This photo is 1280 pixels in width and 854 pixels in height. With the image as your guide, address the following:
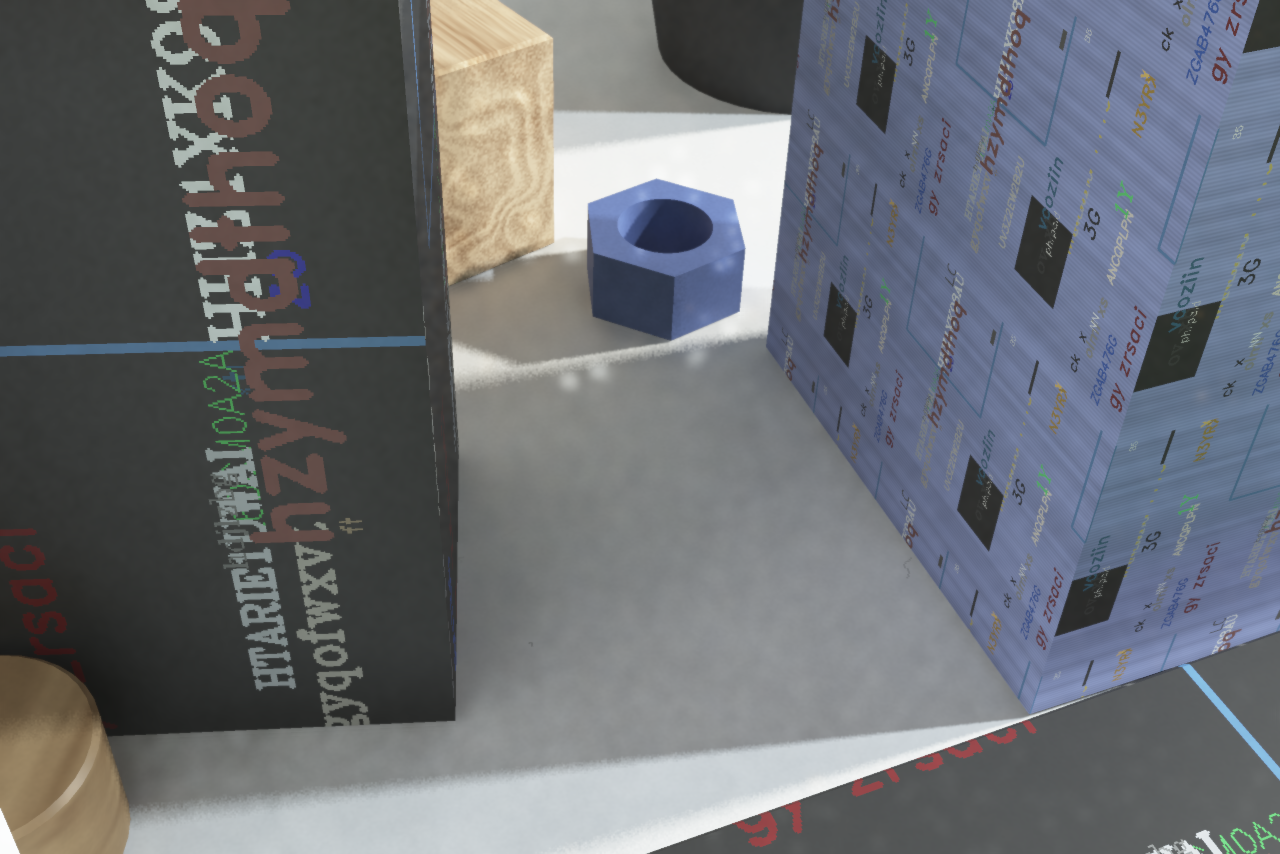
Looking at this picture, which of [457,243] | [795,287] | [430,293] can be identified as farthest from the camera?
[457,243]

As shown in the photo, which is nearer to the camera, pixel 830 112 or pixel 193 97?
pixel 193 97

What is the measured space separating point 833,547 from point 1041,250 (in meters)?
0.08

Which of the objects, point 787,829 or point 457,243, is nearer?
point 787,829

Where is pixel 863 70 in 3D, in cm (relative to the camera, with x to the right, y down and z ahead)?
(3.7, -6.0, 25.7)

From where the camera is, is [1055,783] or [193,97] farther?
[1055,783]

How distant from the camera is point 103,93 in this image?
170 mm

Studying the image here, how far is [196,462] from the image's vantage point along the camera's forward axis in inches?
8.16

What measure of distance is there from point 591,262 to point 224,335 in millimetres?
142

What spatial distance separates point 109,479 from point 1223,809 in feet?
0.50

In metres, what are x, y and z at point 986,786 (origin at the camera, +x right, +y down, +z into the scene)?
(0.045, 0.046, 0.197)

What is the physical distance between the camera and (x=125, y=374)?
196 mm

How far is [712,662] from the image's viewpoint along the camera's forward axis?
26.1 centimetres

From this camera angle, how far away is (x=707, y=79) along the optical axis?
399 mm

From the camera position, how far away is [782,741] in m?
0.25

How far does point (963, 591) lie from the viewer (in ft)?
0.87

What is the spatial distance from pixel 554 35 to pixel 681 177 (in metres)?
0.08

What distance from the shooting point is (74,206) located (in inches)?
7.05

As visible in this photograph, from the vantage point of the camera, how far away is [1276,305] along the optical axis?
0.678 feet

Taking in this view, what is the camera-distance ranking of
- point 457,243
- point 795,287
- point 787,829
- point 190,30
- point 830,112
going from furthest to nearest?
point 457,243 > point 795,287 > point 830,112 > point 787,829 > point 190,30

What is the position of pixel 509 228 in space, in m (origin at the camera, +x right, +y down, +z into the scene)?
(-0.029, -0.044, 0.338)

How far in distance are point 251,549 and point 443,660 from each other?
1.45 inches

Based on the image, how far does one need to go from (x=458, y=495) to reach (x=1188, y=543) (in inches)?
5.11
